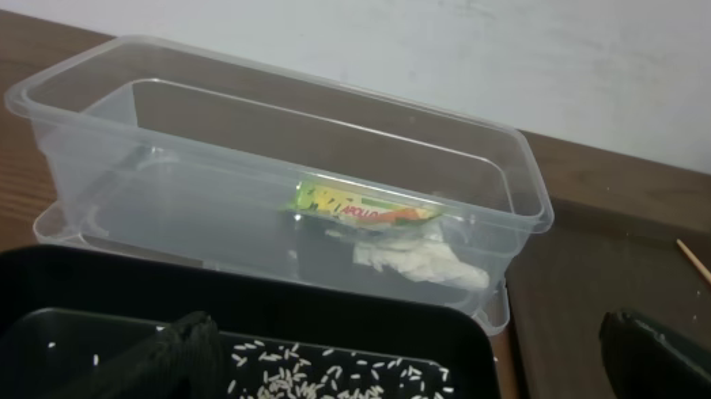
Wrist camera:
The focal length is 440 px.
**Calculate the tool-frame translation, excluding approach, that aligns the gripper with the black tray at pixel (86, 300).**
left: 18.0 centimetres, down: 9.7 centimetres

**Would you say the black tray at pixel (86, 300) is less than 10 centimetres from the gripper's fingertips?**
no

